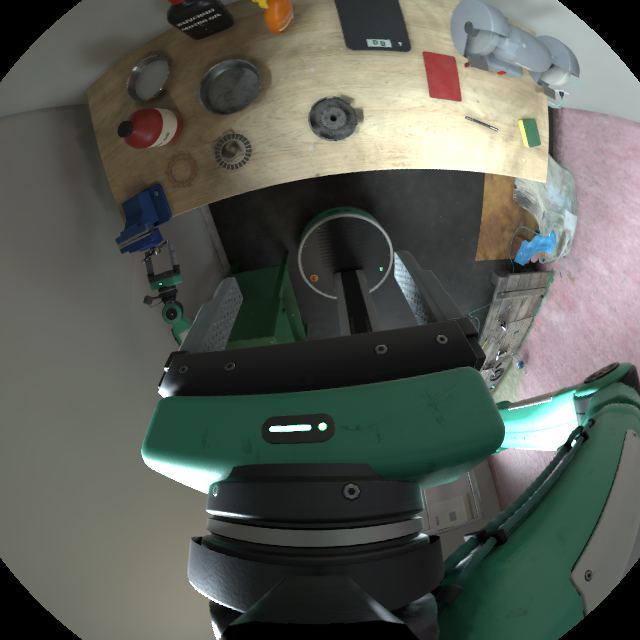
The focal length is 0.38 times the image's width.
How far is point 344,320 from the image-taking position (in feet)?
3.55

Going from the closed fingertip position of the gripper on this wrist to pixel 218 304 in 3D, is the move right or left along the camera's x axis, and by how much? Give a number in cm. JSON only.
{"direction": "left", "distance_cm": 5.7}

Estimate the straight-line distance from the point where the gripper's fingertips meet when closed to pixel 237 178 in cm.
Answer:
56.9

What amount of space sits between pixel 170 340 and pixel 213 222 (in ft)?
2.97

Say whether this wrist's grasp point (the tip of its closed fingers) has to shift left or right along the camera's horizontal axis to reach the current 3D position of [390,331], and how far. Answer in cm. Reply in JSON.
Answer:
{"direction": "right", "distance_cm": 2.7}

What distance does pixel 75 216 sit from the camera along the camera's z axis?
0.43m

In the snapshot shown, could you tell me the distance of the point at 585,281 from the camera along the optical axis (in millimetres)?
1014

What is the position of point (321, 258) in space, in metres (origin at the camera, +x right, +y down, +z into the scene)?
(0.009, -0.360, 1.376)

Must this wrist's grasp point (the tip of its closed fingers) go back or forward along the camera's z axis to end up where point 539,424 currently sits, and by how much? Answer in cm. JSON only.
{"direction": "forward", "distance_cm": 6.7}

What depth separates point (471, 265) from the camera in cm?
168.5

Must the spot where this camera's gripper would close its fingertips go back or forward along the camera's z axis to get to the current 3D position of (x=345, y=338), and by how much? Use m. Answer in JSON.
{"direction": "back", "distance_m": 0.083}

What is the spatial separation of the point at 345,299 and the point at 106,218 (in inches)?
44.66

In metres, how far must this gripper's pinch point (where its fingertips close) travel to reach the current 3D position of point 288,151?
0.54

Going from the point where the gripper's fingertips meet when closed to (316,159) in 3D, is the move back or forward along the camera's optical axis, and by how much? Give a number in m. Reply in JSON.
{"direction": "forward", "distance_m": 0.366}

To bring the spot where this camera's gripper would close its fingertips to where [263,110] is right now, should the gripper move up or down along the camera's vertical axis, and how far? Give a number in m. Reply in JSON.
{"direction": "up", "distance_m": 0.496}

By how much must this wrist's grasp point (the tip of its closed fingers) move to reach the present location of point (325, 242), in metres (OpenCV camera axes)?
(0.035, -0.407, 1.147)

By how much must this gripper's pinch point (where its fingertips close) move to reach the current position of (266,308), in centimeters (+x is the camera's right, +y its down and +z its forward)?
(-24.6, -2.3, 94.0)

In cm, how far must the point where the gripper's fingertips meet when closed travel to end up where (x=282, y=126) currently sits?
55.6

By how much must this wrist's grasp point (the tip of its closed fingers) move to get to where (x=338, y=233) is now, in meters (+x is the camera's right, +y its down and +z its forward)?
(0.107, -0.450, 1.113)

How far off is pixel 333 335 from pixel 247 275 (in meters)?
0.99
